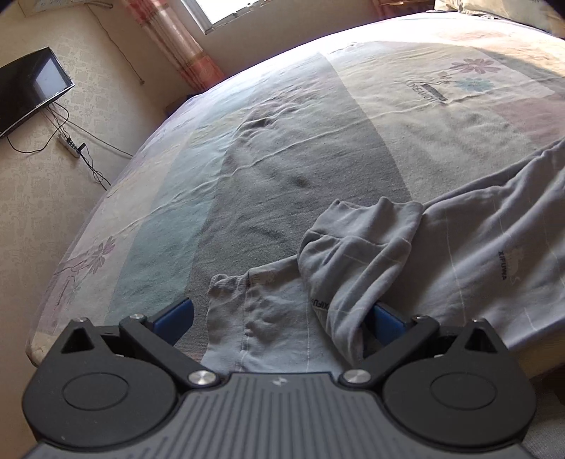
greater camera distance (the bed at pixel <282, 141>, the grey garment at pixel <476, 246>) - the bed
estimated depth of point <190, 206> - 38 centimetres
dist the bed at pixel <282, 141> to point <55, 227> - 139 centimetres
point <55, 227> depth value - 104 centimetres
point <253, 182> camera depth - 34 centimetres
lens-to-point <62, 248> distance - 106 centimetres
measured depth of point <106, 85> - 150 centimetres
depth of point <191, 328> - 23 centimetres
